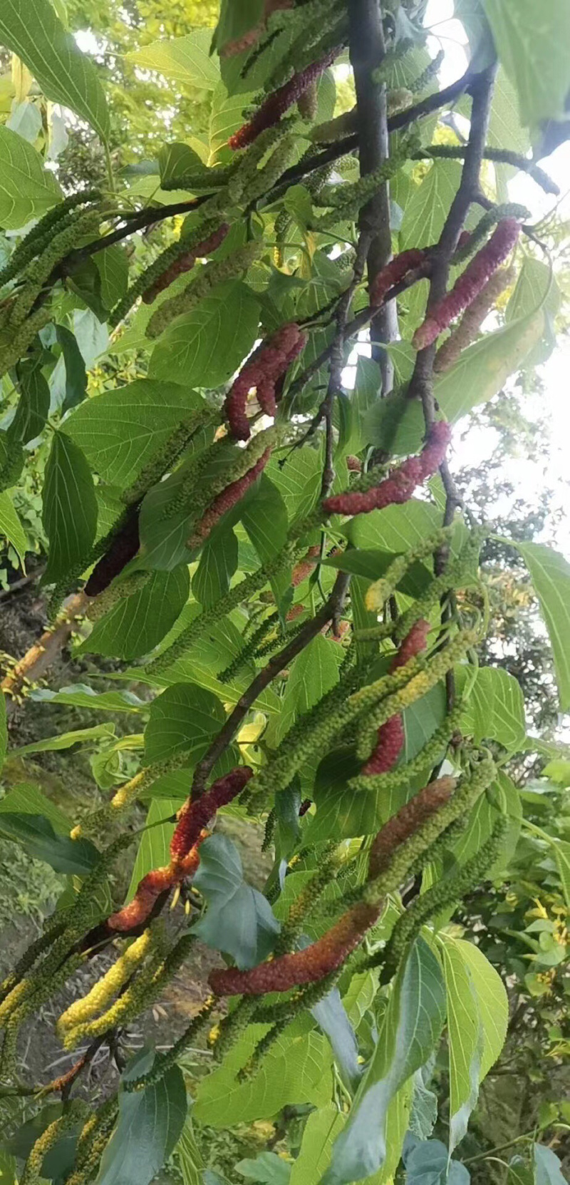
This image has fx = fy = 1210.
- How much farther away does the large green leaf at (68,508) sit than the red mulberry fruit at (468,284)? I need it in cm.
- 13.3 cm
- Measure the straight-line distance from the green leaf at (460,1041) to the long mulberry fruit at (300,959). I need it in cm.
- 19.9 cm
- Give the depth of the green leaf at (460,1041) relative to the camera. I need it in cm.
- 69.7 cm
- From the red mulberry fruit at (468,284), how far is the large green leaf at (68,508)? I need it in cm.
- 26.6 cm
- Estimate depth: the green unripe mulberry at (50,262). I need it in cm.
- 60.6 cm
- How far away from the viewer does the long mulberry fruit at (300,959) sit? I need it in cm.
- 54.7 cm
